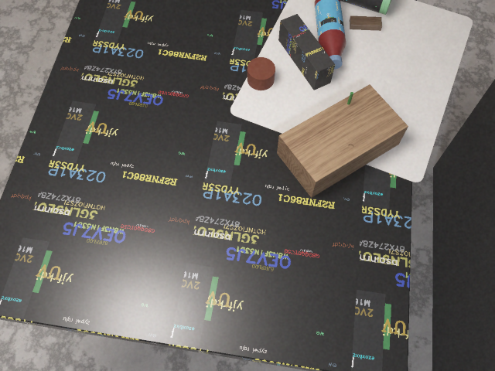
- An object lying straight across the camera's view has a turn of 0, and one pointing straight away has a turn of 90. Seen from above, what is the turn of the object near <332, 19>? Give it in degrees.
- 88°
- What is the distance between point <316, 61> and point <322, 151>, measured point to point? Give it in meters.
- 0.208 m
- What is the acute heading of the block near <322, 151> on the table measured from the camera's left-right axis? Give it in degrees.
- 33°
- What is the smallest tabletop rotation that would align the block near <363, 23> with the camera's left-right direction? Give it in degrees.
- 3°
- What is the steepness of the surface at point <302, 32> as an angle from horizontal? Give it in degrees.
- 0°
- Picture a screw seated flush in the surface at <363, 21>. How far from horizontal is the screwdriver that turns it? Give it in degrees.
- 89°
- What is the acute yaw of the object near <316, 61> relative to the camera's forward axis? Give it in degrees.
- 29°
